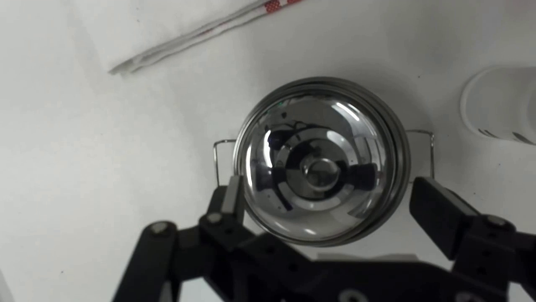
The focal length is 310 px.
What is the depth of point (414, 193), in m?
0.16
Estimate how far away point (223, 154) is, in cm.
21.8
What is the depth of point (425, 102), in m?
0.20
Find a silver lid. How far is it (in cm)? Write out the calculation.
Location: (309, 218)
Edge pixels: (233, 166), (409, 157)
Apparent span = √((409 - 233)² + (166 - 157)²) = 176 px
True span ≈ 9.7 cm
Depth = focal length · true span / apparent span = 310 · 9.7 / 176 = 17.1 cm
